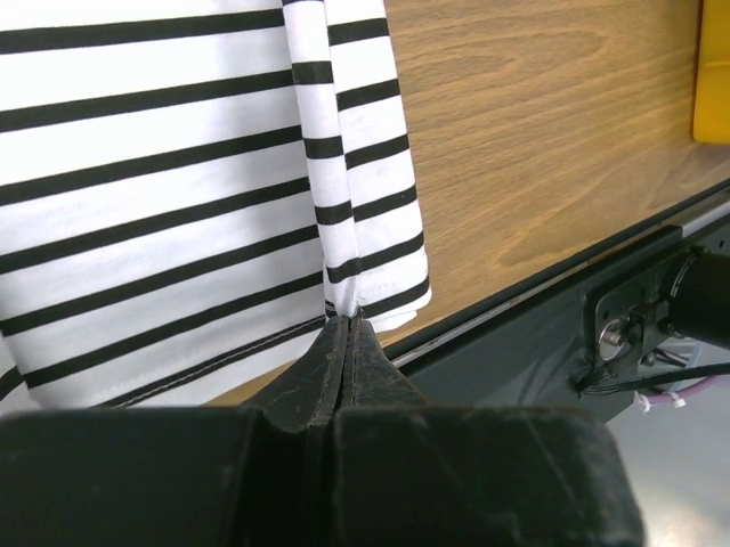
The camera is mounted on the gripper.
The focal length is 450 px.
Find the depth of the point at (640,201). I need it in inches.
Roughly 11.2 inches from the viewpoint.
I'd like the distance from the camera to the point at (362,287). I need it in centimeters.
That's 18.7 centimeters.
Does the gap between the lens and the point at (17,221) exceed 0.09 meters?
Yes
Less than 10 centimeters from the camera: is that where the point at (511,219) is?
No
